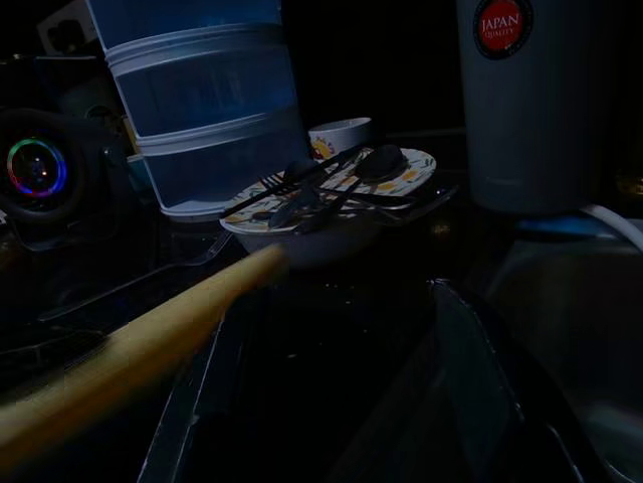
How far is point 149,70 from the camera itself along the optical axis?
1.578ft

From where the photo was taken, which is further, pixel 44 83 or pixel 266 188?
pixel 44 83

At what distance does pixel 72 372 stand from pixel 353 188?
0.231m

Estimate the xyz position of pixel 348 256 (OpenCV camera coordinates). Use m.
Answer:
(0.025, 0.021, 0.338)

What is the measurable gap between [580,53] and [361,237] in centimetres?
21.0

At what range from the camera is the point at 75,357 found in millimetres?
224

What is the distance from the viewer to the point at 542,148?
32.4 centimetres

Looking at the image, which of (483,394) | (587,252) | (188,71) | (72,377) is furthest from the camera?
(188,71)

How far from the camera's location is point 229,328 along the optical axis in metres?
0.083

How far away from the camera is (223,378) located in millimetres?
72

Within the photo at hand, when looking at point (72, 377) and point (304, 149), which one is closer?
point (72, 377)

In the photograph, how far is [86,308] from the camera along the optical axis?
1.181 feet

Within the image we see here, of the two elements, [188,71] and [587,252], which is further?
[188,71]

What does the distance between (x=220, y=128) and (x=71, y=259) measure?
0.247m

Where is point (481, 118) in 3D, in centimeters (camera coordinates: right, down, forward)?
(13.4, -9.2, 33.3)

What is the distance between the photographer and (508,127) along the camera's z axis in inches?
12.75

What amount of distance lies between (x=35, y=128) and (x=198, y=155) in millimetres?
200

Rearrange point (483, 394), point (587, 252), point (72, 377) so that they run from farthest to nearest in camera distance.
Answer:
point (587, 252) → point (72, 377) → point (483, 394)

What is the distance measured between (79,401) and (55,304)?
0.719 feet

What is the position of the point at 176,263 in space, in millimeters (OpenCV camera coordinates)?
(-144, 33, 415)

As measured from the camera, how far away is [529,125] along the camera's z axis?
1.043 feet

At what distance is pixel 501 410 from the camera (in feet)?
0.232

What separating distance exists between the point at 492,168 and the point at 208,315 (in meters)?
0.259
